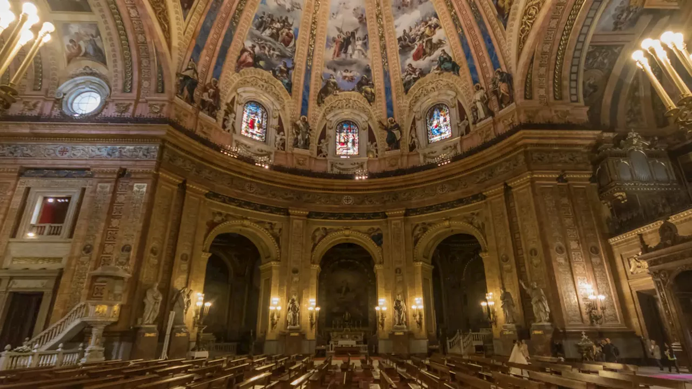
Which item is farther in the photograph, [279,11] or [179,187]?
[279,11]

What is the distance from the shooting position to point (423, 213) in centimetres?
1959

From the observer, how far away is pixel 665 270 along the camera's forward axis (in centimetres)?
1225

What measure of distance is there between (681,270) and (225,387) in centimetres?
1414

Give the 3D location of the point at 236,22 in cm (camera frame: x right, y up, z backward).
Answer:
(-579, 907, -1934)

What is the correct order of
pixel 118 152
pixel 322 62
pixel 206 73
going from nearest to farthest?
1. pixel 118 152
2. pixel 206 73
3. pixel 322 62

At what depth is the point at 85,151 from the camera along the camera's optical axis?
51.5ft

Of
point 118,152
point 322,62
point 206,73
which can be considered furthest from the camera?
point 322,62

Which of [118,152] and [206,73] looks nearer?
[118,152]

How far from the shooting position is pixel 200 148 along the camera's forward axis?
17062 mm

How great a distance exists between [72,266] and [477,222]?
17333mm

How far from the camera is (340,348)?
19.2 m

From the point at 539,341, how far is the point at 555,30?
1343 cm

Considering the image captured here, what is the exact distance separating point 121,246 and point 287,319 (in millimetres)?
8047

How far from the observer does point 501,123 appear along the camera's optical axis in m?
17.9

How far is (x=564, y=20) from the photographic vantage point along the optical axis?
53.3ft

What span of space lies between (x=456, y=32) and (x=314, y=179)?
11.1 metres

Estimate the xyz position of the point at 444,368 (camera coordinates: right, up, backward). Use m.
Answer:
(1.90, -3.38, -7.09)

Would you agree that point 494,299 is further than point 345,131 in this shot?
No

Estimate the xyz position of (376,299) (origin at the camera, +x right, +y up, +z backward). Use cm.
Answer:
(197, -679, -2362)

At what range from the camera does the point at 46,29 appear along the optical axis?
916 cm

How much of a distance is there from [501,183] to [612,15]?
8.66m

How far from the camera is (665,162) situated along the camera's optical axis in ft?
52.1
